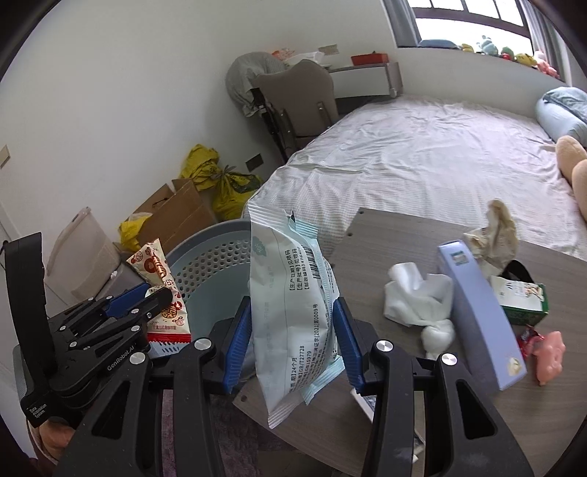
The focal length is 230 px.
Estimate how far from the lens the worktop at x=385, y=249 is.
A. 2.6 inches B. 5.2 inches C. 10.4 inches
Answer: C
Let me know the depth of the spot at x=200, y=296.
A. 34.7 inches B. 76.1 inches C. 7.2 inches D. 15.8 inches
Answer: D
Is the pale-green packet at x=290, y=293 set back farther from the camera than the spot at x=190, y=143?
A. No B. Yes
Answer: A
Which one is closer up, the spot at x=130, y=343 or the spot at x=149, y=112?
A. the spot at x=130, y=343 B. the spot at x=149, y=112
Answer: A
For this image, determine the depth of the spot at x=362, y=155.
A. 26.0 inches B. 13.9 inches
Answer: A
